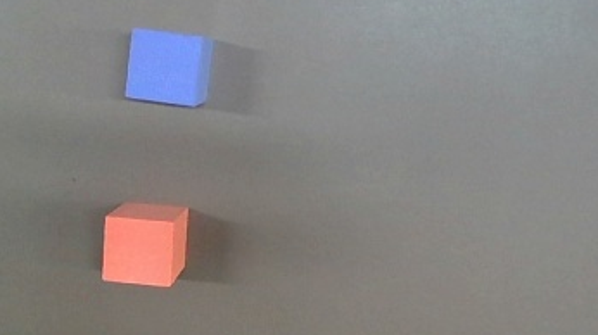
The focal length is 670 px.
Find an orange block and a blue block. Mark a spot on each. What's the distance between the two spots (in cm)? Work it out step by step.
Orange block: at (146, 233), depth ≈ 59.3 cm
Blue block: at (168, 61), depth ≈ 57.3 cm
Difference in the image plane ≈ 15.3 cm
Depth difference = 59.3 - 57.3 = 2.0 cm
Distance = √(difference in the image plane² + depth difference²) = √(15.3² + 2.0²) = 15.4 cm
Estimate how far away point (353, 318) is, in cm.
66.6
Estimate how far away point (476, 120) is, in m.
0.637
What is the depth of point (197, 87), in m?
0.578
